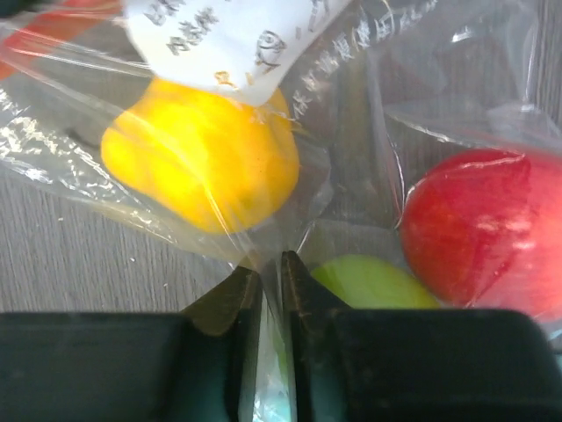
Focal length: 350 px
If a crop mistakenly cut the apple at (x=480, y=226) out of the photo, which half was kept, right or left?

Left.

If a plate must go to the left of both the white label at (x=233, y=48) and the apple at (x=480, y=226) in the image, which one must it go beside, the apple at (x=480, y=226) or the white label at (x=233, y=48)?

The white label.

